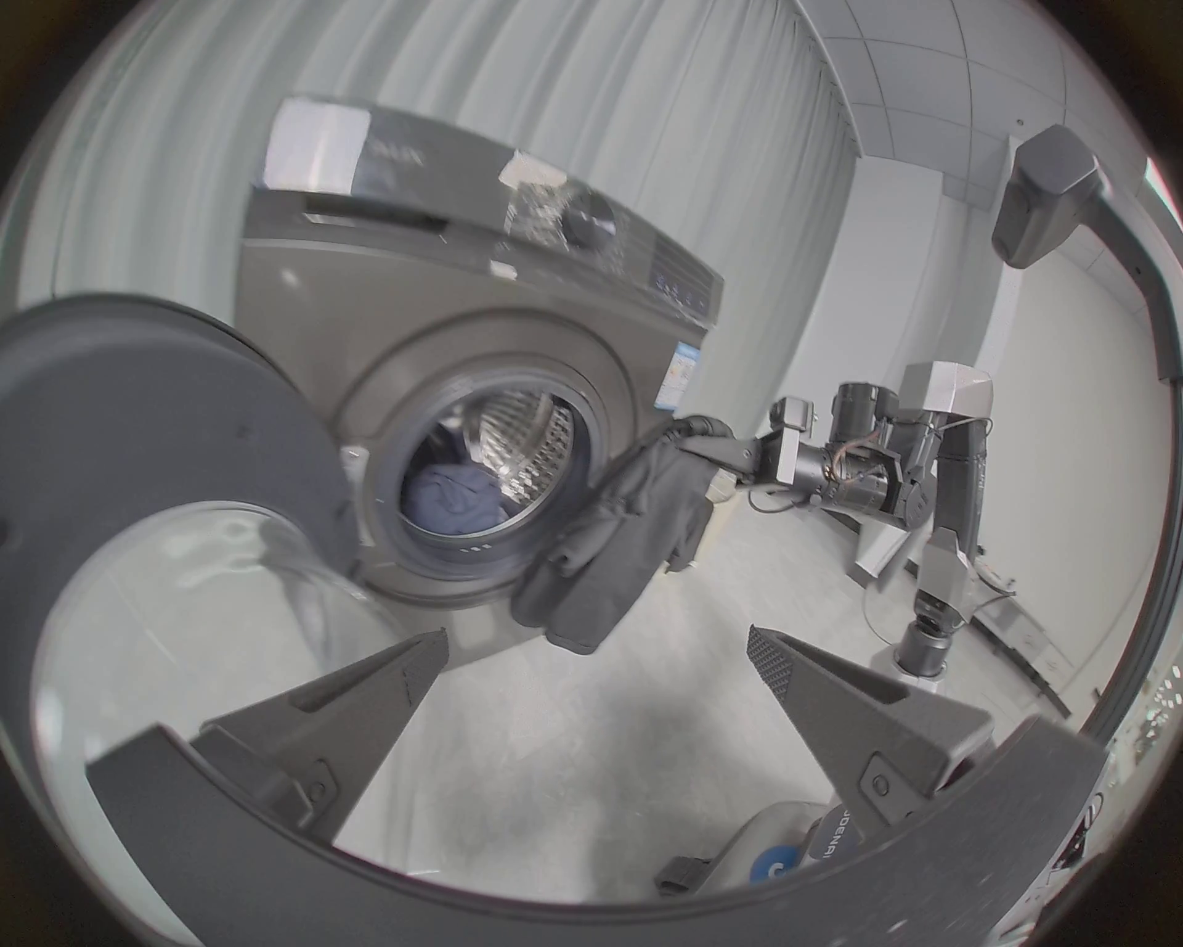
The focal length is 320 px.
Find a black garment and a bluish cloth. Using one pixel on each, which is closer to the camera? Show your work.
Black garment: at (647, 514), depth ≈ 28.6 cm
Bluish cloth: at (450, 498), depth ≈ 55.6 cm
Compare the depths: 28.6 < 55.6
Closer to the camera: black garment
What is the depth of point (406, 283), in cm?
21.9
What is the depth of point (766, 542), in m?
1.541
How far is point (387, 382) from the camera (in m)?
0.261
